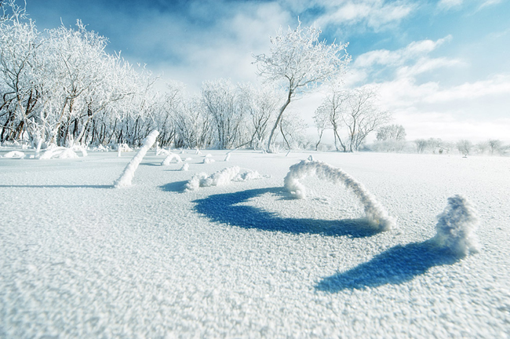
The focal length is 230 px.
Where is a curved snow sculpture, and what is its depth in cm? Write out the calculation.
Position in the image: (336, 179)
Edge pixels: (291, 165), (395, 220)
Apparent size = √((395 − 291)² + (220 − 165)²) = 118 px
Physical size ≈ 50.0 cm
Depth = focal length × physical size ÷ apparent size = 230 × 50.0 ÷ 118 = 97.5 cm
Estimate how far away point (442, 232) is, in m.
0.744
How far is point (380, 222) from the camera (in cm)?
85.2
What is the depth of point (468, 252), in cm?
69.6
